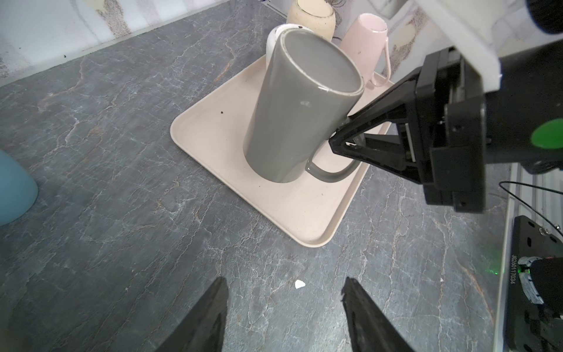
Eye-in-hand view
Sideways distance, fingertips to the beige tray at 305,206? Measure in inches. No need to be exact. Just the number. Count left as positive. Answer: -1
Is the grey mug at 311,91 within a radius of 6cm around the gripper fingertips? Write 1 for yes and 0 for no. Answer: 0
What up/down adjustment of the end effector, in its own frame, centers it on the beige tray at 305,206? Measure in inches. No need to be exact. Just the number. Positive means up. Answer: -3
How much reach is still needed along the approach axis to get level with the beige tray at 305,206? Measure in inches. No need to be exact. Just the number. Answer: 6
